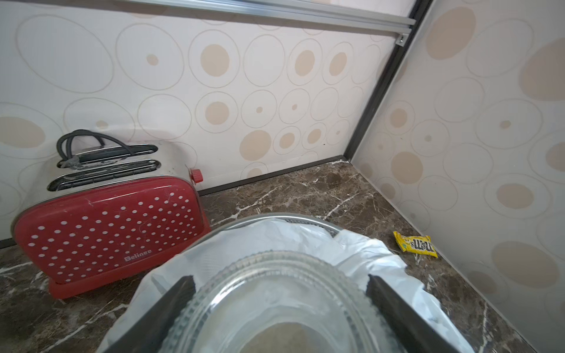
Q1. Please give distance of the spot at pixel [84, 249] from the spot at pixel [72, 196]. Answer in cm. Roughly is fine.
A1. approx. 9 cm

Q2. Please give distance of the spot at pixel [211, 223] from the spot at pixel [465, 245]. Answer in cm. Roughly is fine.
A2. approx. 71 cm

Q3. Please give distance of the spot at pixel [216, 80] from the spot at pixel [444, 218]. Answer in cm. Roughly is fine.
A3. approx. 73 cm

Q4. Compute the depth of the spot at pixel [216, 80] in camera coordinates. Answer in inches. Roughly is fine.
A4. approx. 17 in

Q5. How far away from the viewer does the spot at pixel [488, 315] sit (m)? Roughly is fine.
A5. approx. 0.47 m

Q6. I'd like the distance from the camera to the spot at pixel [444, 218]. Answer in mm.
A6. approx. 593 mm

